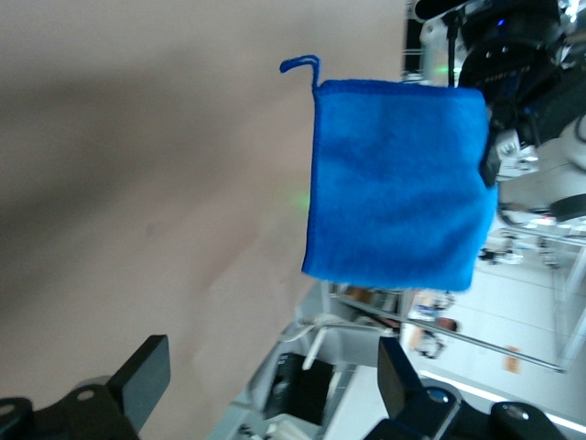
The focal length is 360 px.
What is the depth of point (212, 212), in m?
0.631
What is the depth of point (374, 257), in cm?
28.3
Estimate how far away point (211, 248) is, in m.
0.648
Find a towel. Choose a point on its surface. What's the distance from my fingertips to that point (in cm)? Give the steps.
Where the fingertips would meet: pixel (273, 358), depth ~ 16.4 cm
Towel: pixel (404, 206), depth ~ 27.6 cm
Forward = object depth - fingertip depth = 27.6 - 16.4 = 11.2 cm
Right of the fingertips ~ 9.5 cm
Down from the fingertips ~ -7.6 cm
Distance = sqrt(forward**2 + right**2 + down**2) = sqrt(11.2**2 + 9.5**2 + (-7.6)**2) = 16.5 cm
